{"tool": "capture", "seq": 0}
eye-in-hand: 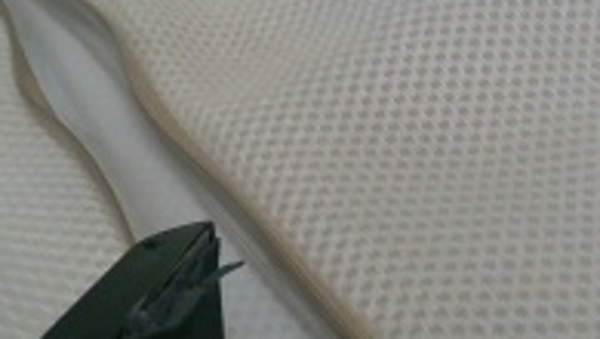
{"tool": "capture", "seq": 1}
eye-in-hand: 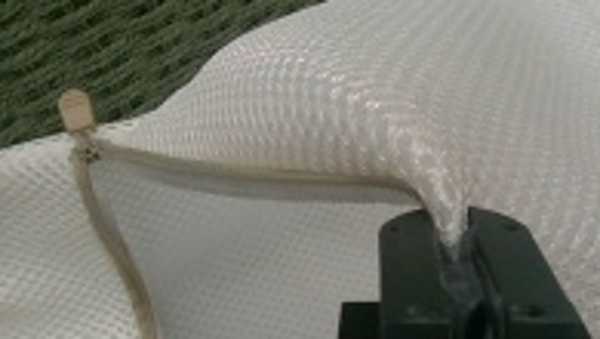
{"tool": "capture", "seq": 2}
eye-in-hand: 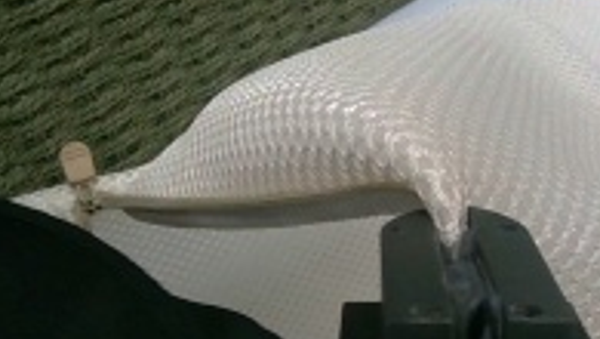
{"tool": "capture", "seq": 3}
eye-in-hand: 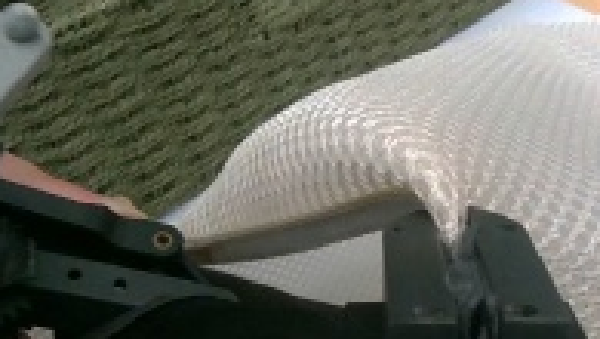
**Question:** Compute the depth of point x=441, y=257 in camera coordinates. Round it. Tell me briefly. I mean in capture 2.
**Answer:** 0.10 meters or so.

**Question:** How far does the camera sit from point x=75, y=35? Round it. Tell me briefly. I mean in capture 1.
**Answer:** Looks like 0.31 meters.

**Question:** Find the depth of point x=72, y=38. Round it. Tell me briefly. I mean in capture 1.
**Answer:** It's about 0.31 meters away.

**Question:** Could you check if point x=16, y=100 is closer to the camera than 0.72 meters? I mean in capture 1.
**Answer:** yes

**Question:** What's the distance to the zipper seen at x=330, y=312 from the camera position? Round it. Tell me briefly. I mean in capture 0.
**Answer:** About 0.14 meters.

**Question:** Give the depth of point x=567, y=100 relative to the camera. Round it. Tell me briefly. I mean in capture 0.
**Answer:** Maybe 0.16 meters.

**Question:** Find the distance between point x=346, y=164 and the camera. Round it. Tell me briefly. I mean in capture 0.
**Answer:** About 0.16 meters.

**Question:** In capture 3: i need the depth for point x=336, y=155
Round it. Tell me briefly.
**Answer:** I'd estimate 0.14 meters.

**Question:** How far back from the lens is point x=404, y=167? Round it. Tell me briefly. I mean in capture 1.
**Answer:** Depth: 0.12 meters.

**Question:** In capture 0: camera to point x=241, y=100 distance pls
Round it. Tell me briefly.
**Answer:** 0.18 meters.

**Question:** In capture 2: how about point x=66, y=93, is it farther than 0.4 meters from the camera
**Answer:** no

